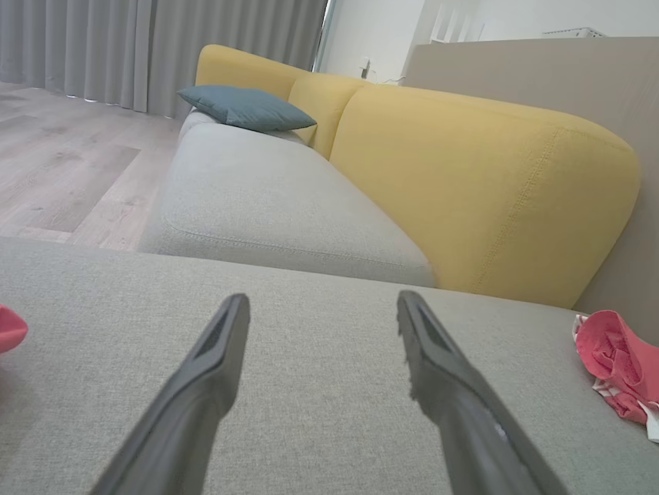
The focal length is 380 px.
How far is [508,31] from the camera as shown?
157.7 centimetres

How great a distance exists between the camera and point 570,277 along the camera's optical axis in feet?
2.54

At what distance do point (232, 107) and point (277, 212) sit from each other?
1063mm

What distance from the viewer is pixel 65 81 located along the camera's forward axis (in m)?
3.05

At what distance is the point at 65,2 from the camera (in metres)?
2.85

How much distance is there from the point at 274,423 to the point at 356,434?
0.192ft

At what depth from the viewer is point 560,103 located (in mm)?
999

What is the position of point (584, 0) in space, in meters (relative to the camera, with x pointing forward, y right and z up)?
(1.260, 0.839, 0.813)

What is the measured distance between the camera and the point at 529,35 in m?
1.47

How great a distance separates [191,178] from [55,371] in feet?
2.00

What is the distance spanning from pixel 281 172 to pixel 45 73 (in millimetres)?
3192

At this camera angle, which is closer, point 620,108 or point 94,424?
point 94,424

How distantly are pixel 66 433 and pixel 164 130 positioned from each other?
2963 millimetres

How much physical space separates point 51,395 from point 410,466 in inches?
9.37

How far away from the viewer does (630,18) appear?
1100 mm

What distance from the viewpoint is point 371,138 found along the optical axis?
129.6 centimetres

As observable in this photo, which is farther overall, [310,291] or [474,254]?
[474,254]

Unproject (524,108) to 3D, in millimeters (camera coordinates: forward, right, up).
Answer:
(797, 404, 288)

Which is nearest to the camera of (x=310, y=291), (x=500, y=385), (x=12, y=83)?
(x=500, y=385)

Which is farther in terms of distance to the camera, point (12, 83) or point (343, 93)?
point (12, 83)

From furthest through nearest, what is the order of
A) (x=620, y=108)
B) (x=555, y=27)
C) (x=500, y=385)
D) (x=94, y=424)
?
(x=555, y=27), (x=620, y=108), (x=500, y=385), (x=94, y=424)

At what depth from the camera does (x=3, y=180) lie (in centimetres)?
132.2

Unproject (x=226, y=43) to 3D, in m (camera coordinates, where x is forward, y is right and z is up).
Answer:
(3.281, -0.881, 1.744)
